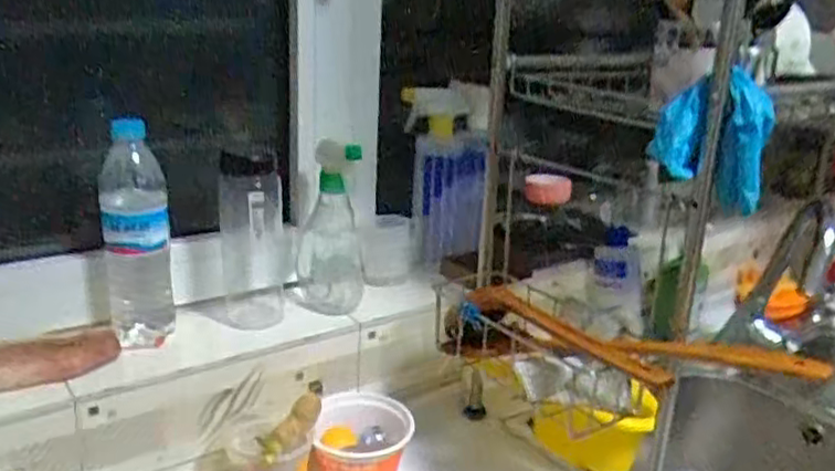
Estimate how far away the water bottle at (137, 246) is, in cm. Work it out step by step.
Edges: (128, 116), (143, 348)
Actual size ~ 23.7 cm
Size in pixels = sqrt((143 - 128)**2 + (348 - 116)**2) = 232 px
Focal length ~ 730 px
Depth = focal length * actual size / size in pixels = 730 * 23.7 / 232 = 74.6 cm
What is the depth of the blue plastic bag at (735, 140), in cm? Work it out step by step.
Edges: (738, 64), (738, 214)
Actual size ~ 12.3 cm
Size in pixels = 214 - 64 = 150 px
Depth = focal length * actual size / size in pixels = 730 * 12.3 / 150 = 59.9 cm
